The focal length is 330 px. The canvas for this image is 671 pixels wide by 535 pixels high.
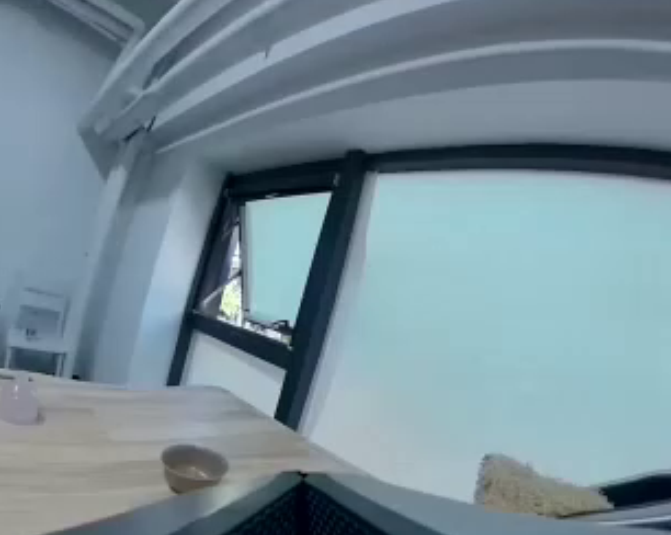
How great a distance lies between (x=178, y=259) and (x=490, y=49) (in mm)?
1727

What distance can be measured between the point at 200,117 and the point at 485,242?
5.374ft

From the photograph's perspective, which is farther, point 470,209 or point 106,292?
point 106,292

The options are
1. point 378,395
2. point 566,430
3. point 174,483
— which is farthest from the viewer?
point 378,395

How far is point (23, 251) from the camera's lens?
5.951 ft

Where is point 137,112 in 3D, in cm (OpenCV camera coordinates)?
(-120.2, -99.7, 179.6)

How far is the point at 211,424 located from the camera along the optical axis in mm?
749

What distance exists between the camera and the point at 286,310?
1.780m

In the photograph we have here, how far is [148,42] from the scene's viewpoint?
1192 mm

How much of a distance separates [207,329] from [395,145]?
1.318 m

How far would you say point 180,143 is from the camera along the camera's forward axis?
1.968 meters

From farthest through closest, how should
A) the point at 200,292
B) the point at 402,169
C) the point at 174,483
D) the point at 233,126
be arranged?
the point at 200,292, the point at 233,126, the point at 402,169, the point at 174,483

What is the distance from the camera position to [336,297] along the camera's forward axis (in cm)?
133.3

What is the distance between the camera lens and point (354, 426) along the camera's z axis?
1.140 m

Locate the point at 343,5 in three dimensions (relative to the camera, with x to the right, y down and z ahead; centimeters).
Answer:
(3.6, -82.1, 91.8)

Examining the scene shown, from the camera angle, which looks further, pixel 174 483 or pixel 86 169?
pixel 86 169

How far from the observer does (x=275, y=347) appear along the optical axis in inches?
53.74

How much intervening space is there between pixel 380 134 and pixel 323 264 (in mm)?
543

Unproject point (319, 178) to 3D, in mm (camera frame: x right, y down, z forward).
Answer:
(-72, -408, 1509)

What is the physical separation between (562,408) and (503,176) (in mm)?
767

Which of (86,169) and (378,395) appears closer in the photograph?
(378,395)

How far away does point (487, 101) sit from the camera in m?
0.899

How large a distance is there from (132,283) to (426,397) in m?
1.763
